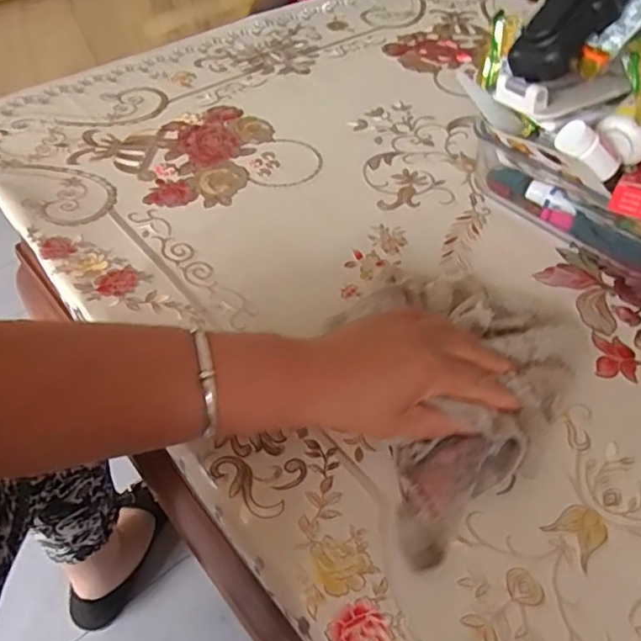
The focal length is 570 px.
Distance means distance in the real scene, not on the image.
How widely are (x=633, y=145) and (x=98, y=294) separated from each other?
0.415 m

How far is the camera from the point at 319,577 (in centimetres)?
31.3

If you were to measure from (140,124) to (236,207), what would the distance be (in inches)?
7.30

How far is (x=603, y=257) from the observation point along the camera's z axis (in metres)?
0.485

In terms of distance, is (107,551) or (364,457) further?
(107,551)

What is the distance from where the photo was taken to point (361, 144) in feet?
2.008

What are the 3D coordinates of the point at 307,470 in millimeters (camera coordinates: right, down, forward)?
(-8, 95, 358)

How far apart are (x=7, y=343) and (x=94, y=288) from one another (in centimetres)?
17.4

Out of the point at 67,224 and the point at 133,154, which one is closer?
the point at 67,224

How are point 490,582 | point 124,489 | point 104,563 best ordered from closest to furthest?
point 490,582 → point 104,563 → point 124,489

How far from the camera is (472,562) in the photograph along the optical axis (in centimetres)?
32.0

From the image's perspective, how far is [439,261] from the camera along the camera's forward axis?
0.490m

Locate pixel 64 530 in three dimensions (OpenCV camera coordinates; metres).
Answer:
(-0.270, 0.221, 0.591)

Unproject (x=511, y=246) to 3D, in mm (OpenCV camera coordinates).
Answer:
(164, -63, 500)

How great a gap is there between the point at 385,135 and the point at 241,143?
0.153 meters

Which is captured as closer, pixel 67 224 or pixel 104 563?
pixel 67 224

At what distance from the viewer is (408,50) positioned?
2.483ft

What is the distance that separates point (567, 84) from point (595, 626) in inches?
14.37

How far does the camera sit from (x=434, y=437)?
35.5cm

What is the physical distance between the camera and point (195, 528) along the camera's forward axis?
57.4 cm

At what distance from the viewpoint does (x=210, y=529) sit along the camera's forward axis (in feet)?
1.798

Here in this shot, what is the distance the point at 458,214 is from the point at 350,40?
0.372 metres

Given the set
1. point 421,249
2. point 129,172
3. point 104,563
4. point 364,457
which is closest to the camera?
point 364,457
